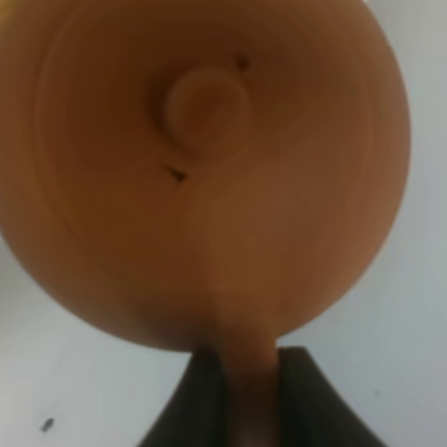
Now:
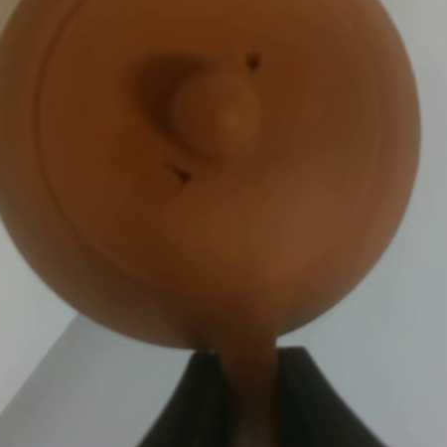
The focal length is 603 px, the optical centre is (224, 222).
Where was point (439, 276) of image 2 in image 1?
out of view
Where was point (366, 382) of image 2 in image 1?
out of view
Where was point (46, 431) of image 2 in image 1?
hidden
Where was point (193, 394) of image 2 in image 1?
on the gripper
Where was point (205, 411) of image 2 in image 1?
on the gripper
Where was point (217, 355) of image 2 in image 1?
on the gripper
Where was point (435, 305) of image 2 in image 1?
out of view
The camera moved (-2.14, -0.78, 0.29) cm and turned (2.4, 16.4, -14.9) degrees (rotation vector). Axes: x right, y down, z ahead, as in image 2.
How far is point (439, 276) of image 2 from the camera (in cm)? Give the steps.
In image 1: out of view, so can't triangulate
Depth ≈ 45.4 cm
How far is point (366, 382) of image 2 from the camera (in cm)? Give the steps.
In image 1: out of view, so can't triangulate
Depth ≈ 47.2 cm
